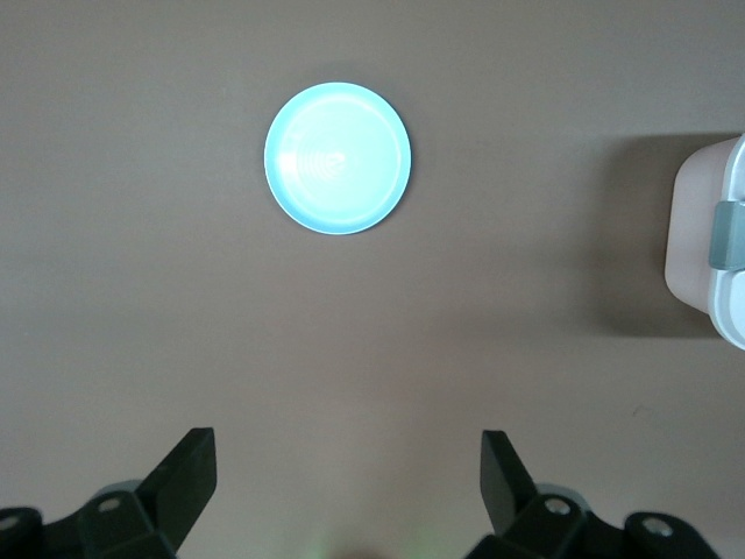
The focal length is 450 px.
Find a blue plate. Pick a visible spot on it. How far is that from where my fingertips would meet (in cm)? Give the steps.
Where the fingertips would meet: at (347, 455), depth ~ 16.4 cm
Blue plate: at (338, 151), depth ~ 57.2 cm
Forward = object depth - fingertip depth = 57.2 - 16.4 = 40.8 cm
Right of the fingertips ~ -3.8 cm
Down from the fingertips ~ -23.0 cm
Distance = sqrt(forward**2 + right**2 + down**2) = sqrt(40.8**2 + (-3.8)**2 + (-23.0)**2) = 47.0 cm
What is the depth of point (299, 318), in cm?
62.5
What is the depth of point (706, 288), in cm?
46.6
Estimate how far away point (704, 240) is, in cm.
47.0
